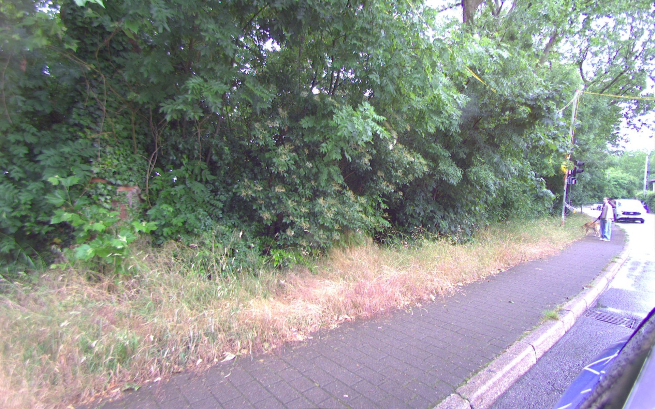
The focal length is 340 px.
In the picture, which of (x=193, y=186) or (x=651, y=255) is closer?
(x=193, y=186)

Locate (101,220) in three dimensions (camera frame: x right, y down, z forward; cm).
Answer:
(-227, 19, 348)

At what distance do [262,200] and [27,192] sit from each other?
8.16 feet

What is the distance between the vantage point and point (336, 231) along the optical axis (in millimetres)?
5575

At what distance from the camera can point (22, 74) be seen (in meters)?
3.43

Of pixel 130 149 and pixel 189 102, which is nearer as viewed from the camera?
pixel 189 102

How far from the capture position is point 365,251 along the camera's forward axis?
6.68m

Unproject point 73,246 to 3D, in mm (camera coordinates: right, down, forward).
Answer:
(-2526, 451, 3421)

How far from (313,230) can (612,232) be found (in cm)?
1749

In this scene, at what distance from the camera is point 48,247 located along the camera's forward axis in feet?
12.1

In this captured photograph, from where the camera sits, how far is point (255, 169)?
4.78 meters

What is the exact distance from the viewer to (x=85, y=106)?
3.83 meters

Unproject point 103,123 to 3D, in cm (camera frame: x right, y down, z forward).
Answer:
(-249, -84, 383)

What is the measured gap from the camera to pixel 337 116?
3889 mm

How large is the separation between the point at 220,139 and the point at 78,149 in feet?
5.16

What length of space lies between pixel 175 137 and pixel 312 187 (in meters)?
2.05

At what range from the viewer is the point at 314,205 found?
16.2 feet

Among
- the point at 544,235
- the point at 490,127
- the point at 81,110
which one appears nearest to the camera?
the point at 81,110

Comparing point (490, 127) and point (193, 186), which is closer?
point (193, 186)

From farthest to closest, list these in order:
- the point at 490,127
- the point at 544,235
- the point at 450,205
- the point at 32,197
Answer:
the point at 544,235 > the point at 450,205 > the point at 490,127 > the point at 32,197

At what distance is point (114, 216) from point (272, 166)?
74.8 inches

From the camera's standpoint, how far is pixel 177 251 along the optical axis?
4198 millimetres

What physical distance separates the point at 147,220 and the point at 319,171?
2.47m
